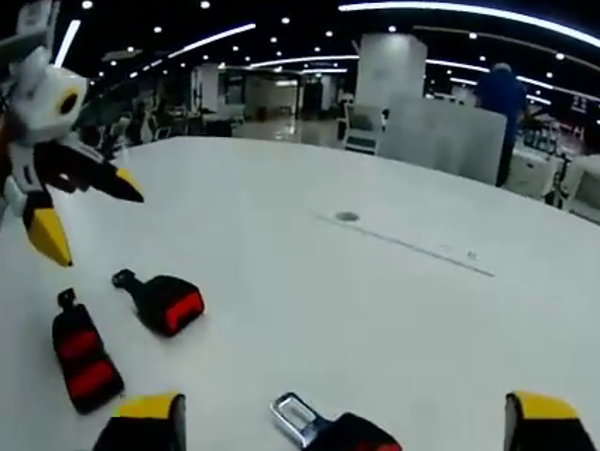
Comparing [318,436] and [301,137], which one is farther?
[301,137]

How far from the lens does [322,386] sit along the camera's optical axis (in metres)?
0.200

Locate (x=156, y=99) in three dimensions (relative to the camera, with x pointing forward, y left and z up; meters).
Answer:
(5.431, 3.086, 2.738)

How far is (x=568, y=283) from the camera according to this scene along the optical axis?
1.040 feet

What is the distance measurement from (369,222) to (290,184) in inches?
10.20

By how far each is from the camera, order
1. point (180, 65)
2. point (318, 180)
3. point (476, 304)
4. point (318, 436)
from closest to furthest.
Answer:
point (318, 436), point (476, 304), point (318, 180), point (180, 65)

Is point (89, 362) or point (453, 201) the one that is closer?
point (89, 362)

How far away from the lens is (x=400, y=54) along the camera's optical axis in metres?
4.661

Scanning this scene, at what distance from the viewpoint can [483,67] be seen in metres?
4.265

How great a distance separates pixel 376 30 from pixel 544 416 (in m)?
6.111

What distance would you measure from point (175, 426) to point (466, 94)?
6.156 m

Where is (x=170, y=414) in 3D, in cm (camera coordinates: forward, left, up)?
(8.4, 4.9, -6.5)

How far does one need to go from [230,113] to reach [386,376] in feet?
20.997

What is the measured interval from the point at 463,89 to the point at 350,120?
3.329 metres

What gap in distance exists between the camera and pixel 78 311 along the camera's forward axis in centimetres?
22.5

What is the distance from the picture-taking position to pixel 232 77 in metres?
5.804

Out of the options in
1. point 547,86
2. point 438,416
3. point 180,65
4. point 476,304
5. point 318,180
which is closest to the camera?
point 438,416

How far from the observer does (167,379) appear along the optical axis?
200mm

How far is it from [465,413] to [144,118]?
6318mm

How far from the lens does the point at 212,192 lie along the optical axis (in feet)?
2.077

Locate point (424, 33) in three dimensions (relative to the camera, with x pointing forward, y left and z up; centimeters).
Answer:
(438.2, -214.0, 369.7)

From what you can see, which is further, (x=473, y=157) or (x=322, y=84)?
(x=322, y=84)

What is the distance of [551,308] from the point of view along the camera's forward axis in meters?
0.266
